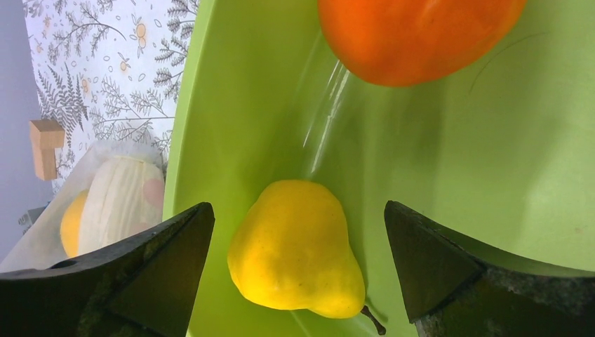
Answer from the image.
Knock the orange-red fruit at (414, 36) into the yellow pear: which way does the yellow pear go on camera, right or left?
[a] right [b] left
b

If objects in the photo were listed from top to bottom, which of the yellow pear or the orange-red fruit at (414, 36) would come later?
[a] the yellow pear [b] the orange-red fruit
a

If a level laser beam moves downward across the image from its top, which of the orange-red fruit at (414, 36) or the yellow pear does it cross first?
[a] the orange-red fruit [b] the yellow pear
a

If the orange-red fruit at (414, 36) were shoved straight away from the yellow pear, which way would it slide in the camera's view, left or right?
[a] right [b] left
a

